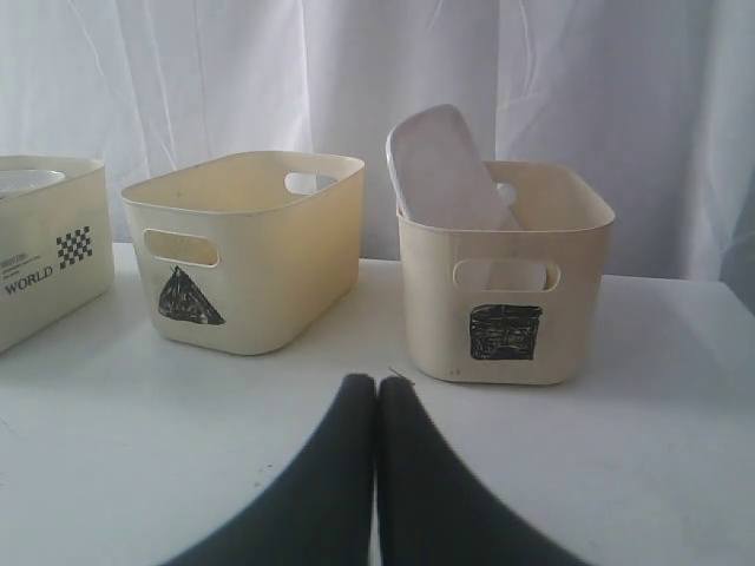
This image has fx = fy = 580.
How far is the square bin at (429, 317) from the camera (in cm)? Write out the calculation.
True size ≈ 14.9 cm
Edges: (403, 268), (601, 276)
Size in pixels = √((601 − 403)² + (276 − 268)²) = 198 px
Distance = focal length × true size / size in pixels = 580 × 14.9 / 198 = 43.6 cm
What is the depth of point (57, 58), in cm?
79.9
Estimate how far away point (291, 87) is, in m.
0.754
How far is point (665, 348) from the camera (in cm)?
52.5
